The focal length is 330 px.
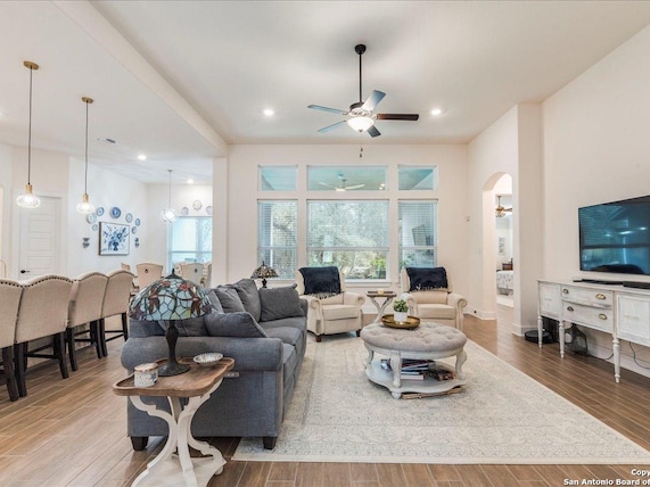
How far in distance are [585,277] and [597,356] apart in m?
0.93

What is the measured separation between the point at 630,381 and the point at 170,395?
155 inches

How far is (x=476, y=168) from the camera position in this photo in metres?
6.08

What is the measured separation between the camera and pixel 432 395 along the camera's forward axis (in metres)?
2.78

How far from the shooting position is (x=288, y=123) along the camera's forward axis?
5.41m

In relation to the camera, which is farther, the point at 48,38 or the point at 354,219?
the point at 354,219

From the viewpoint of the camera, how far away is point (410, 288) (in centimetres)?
518

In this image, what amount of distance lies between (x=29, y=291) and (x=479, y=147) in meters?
6.58

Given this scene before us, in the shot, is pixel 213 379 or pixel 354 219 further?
pixel 354 219

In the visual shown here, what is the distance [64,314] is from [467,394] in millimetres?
3938

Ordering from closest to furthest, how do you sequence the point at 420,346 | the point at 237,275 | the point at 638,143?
the point at 420,346
the point at 638,143
the point at 237,275

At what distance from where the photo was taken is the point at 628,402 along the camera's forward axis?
2.63 meters

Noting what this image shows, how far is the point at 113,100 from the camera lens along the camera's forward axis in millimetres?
4064

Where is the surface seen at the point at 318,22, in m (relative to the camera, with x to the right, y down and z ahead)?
(-0.06, -2.03, 3.02)

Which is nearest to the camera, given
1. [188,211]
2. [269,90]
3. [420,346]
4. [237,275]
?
[420,346]

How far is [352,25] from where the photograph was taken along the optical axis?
3.06 metres

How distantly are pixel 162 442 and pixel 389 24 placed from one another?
3.84 metres

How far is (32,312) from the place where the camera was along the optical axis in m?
3.04

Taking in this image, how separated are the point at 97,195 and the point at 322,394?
7.02 metres

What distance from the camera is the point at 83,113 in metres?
4.46

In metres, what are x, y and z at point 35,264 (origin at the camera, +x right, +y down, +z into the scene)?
(-5.33, 0.39, 6.19)

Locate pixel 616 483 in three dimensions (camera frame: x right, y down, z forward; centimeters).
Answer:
(157, 129, 174)
